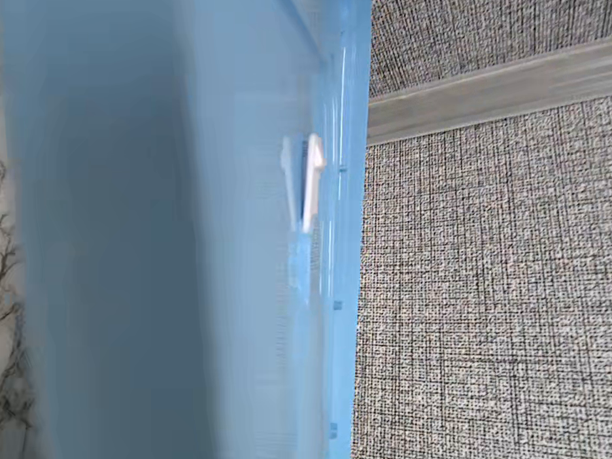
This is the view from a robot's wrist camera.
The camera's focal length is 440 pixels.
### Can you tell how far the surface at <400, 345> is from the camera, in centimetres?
51.6 cm.

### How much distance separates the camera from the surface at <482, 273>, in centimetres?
51.5 cm.

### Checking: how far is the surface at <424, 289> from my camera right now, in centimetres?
53.3 cm.

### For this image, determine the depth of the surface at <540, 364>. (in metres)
0.460 m.

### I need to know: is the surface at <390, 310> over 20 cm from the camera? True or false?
True.

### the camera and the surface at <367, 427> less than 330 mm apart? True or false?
False.

